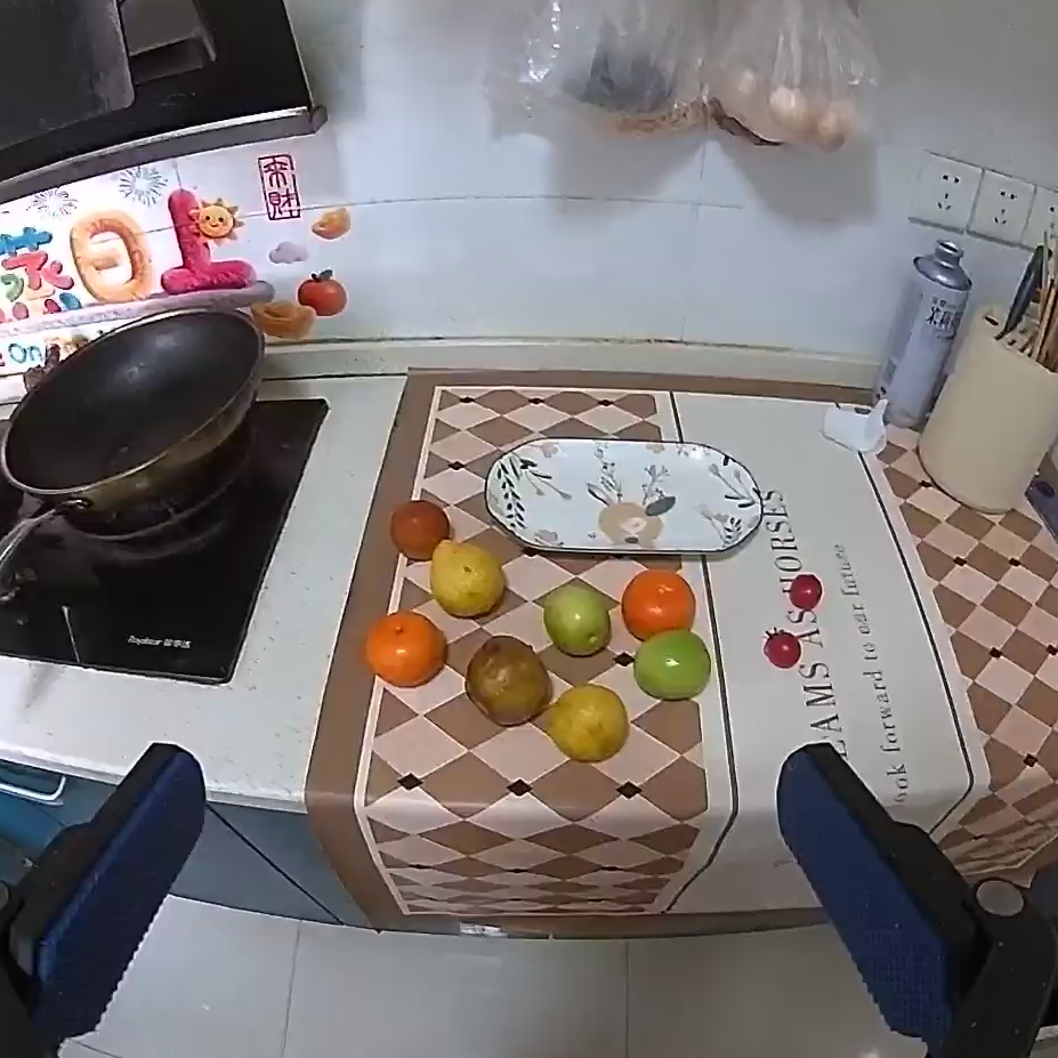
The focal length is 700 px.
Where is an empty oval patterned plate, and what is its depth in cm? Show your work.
Position in the image: (623, 497)
Opposite edges: (483, 494), (765, 499)
Apparent span = sqrt((765 - 483)^2 + (499 - 494)^2) = 282 px
Real span ≈ 28.3 cm
Distance from the camera = focal length * real span / apparent span = 700 * 28.3 / 282 = 70.2 cm
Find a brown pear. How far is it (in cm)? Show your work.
Position in the image: (509, 679)
Opposite edges: (478, 648), (538, 715)
Apparent span = sqrt((538 - 478)^2 + (715 - 648)^2) = 90 px
Real span ≈ 6.7 cm
Distance from the camera = focal length * real span / apparent span = 700 * 6.7 / 90 = 52.1 cm
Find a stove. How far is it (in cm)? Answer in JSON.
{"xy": [73, 568], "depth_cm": 66.2}
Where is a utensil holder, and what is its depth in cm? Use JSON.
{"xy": [1009, 420], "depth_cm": 58.5}
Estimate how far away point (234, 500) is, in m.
0.720
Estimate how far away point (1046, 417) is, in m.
0.560
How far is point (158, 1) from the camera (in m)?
0.442
